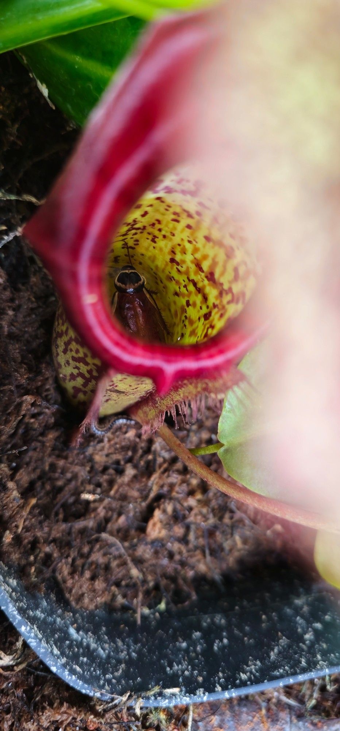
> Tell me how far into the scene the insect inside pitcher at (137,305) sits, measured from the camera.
About 18.2 centimetres
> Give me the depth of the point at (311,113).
About 10.2 centimetres
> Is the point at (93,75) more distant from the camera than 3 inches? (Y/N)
Y
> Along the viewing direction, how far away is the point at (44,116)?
About 20.8 centimetres
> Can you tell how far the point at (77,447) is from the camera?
About 22.8 centimetres
